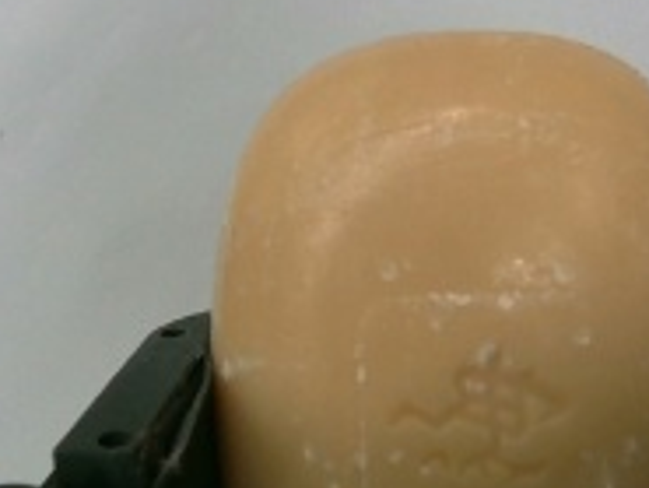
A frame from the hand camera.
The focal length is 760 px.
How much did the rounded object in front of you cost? I can't tell its price from the picture.
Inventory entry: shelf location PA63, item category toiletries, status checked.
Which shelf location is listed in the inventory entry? Shelf location PA63.
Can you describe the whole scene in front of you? A smooth, rounded tan object, likely a bar of soap, fills much of the right side of my view, with a worn embossed design and small whitish flecks on its surface. A dark piece with small holes, probably part of my gripper, is at the lower left. The background is a plain pale grey surface.
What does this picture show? It shows a close-up of a rounded tan object that looks like a bar of soap, with a dark gripper part beside it against a pale grey background.
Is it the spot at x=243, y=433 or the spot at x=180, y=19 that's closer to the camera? The spot at x=243, y=433.
